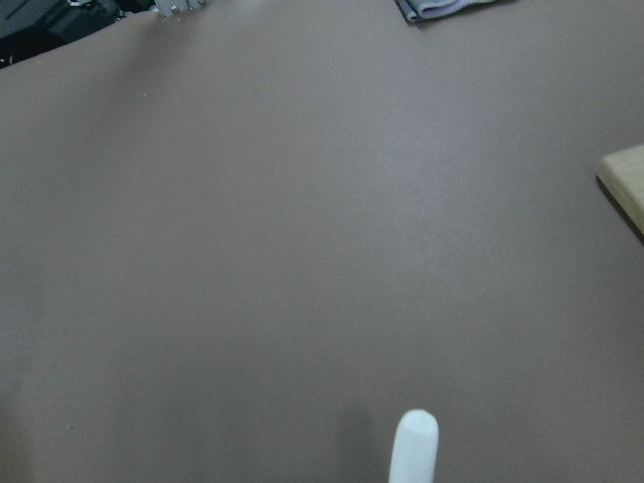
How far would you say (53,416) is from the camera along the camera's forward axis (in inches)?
11.89

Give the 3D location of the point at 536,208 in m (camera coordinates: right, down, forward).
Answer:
(0.146, -0.021, 0.318)

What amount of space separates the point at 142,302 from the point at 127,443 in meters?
0.097

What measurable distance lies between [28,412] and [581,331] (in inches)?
13.82

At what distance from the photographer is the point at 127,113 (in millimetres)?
467

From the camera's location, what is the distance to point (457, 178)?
34.5 centimetres

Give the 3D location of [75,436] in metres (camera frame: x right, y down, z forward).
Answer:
(-0.155, 0.123, 0.292)

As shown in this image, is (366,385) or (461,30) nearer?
(366,385)

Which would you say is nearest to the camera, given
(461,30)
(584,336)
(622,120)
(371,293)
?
(584,336)

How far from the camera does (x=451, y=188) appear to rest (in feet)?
1.117

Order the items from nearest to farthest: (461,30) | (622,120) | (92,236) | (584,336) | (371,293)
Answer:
(584,336)
(371,293)
(622,120)
(92,236)
(461,30)

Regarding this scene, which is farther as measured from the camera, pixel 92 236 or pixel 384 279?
pixel 92 236

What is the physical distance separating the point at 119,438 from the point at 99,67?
0.418 m

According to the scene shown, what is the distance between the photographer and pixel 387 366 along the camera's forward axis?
27.8cm

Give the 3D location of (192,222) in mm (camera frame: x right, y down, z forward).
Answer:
(-104, -14, 370)

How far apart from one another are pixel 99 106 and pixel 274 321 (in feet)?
1.077

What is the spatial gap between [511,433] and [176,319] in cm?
22.2

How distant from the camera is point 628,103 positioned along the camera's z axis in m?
0.352

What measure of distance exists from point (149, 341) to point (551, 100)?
13.96 inches

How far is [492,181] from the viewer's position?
0.337 m

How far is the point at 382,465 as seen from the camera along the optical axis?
0.819 feet

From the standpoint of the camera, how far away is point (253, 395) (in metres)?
0.284

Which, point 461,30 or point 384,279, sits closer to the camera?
point 384,279
